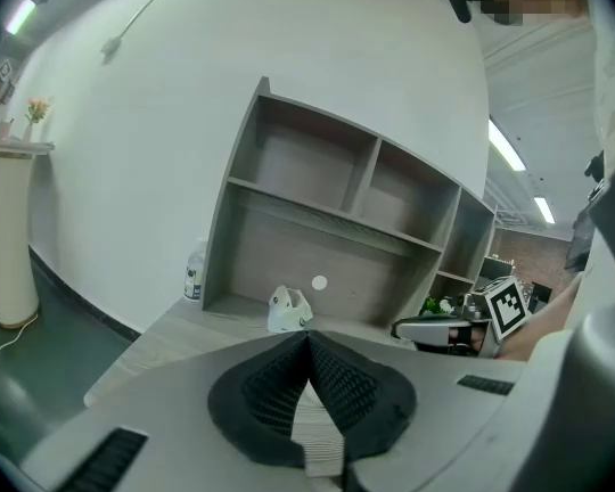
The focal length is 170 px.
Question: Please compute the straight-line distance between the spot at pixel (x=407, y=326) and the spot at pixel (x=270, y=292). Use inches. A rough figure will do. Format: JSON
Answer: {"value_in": 17}

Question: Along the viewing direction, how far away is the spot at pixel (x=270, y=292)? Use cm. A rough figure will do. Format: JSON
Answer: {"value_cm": 56}

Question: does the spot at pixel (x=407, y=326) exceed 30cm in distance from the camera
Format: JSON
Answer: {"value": false}

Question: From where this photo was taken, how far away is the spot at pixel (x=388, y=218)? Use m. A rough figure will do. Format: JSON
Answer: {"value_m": 0.55}

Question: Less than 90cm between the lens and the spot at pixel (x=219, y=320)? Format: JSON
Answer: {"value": true}

